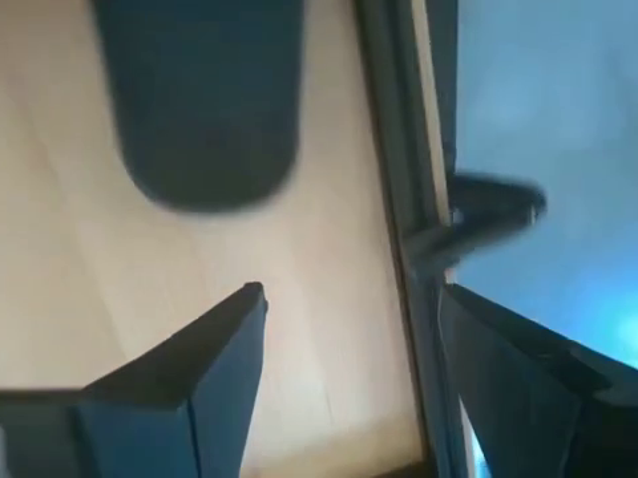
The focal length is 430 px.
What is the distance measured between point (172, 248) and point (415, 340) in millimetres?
147

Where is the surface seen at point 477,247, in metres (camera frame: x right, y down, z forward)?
(0.078, 0.004, 0.216)

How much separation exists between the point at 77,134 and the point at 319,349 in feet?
0.54

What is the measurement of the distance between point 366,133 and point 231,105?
0.224 feet

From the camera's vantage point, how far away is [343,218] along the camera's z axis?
230mm

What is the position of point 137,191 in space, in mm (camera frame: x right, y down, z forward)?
(-84, -22, 198)

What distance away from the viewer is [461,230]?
221mm

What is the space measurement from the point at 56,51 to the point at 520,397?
206mm

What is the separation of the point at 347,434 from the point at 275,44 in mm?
224

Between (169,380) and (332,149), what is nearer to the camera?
(169,380)

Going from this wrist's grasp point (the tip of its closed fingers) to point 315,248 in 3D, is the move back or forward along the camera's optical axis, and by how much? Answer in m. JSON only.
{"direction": "forward", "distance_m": 0.120}

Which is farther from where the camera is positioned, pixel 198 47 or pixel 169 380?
pixel 198 47

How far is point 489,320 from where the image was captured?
85 mm

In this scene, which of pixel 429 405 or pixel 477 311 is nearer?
pixel 477 311

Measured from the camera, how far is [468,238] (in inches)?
8.54

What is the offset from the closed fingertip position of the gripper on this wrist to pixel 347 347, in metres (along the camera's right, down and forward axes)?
(0.010, 0.043, 0.141)

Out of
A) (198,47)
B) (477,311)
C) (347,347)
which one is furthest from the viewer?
(347,347)

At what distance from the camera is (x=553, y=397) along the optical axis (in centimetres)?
6.3

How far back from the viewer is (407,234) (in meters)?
0.23

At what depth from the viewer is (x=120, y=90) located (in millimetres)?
186

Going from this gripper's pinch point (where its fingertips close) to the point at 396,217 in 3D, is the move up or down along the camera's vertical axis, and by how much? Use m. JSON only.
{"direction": "up", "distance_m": 0.030}

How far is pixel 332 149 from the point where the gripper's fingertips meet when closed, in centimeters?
12.7

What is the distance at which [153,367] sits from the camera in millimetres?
65

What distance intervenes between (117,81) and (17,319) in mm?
120

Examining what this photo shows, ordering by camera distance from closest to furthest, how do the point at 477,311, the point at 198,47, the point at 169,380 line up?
the point at 169,380, the point at 477,311, the point at 198,47

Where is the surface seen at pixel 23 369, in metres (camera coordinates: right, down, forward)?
(-0.144, 0.064, 0.203)

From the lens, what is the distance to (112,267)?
0.666ft
